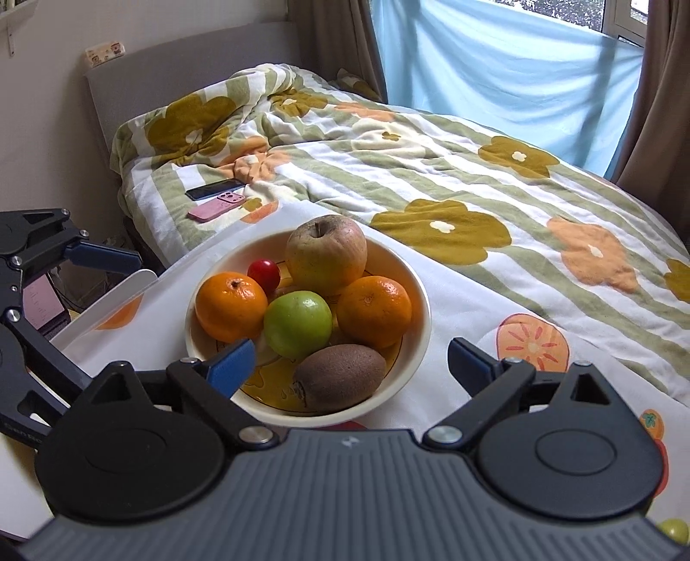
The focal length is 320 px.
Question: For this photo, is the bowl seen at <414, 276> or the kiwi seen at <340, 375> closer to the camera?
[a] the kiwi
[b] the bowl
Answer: [a]

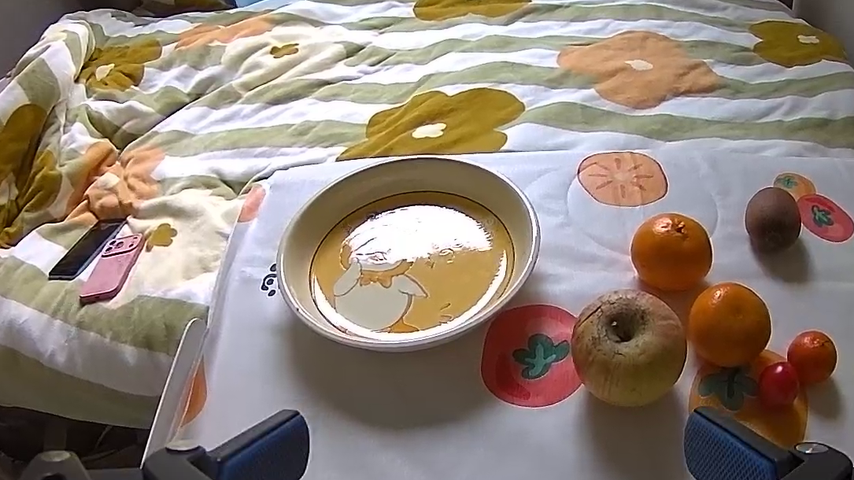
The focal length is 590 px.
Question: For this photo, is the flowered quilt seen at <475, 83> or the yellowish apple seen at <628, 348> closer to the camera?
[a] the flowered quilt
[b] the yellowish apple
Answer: [b]

